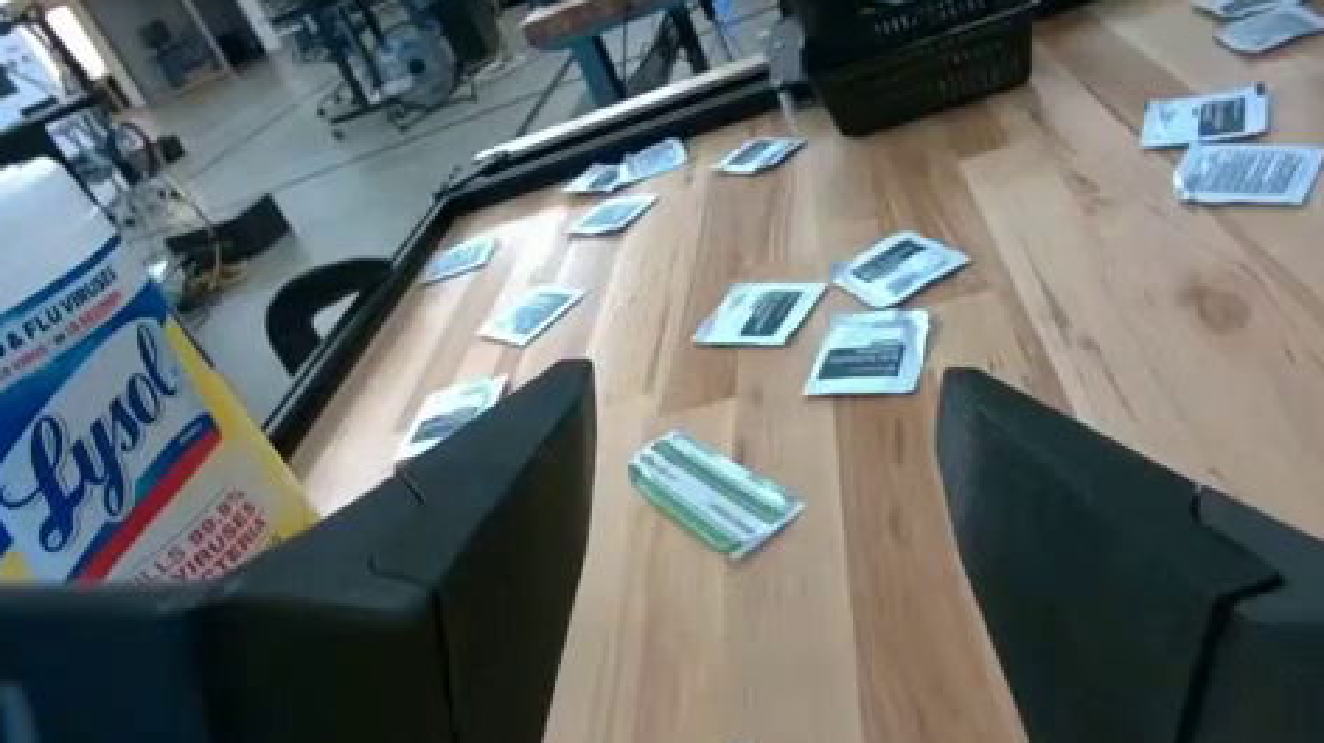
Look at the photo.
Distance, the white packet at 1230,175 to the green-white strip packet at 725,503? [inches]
11.6in

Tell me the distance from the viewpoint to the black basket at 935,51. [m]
0.631m

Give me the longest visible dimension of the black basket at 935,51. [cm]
15.4cm

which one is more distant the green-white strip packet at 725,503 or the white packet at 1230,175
the white packet

